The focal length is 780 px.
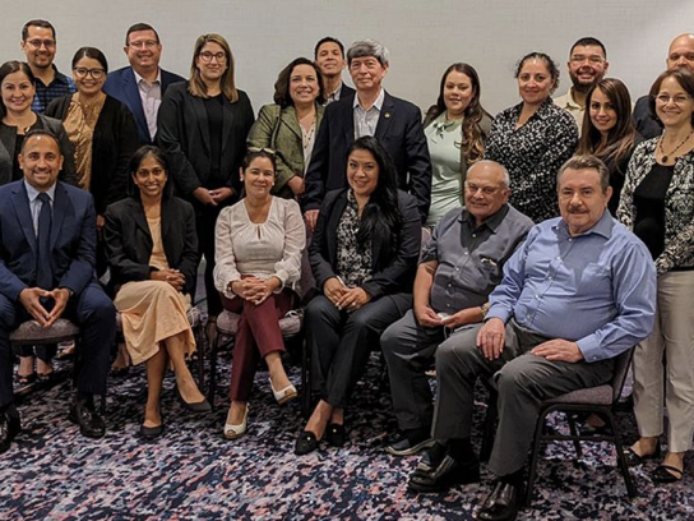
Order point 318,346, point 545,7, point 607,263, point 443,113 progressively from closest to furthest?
1. point 607,263
2. point 318,346
3. point 443,113
4. point 545,7

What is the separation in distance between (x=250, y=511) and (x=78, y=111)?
2260 millimetres

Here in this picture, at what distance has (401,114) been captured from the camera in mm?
3781

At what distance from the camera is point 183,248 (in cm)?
372

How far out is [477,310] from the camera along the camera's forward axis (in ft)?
10.1

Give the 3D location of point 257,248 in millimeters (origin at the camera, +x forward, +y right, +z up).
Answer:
(3593, -411, 56)

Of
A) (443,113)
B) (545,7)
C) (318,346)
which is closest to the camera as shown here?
(318,346)

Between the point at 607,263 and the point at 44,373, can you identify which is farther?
the point at 44,373

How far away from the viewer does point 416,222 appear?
349 cm

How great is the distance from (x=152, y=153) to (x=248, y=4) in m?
2.37

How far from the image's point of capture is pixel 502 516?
2.58 m

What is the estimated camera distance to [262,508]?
8.82 ft

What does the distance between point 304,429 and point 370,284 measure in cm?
68

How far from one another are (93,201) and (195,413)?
1.12m

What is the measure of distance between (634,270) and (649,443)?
32.6 inches

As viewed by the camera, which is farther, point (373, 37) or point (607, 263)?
point (373, 37)

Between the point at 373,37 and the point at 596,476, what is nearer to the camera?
the point at 596,476

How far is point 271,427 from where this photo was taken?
3.40 m

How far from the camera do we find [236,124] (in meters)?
3.99

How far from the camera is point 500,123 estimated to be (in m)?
3.62

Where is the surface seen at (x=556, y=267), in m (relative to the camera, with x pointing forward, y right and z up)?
(2.80, 0.76, -0.03)

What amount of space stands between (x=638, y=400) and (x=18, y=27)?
17.2ft

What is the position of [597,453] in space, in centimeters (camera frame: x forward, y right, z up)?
(310, 101, -78)
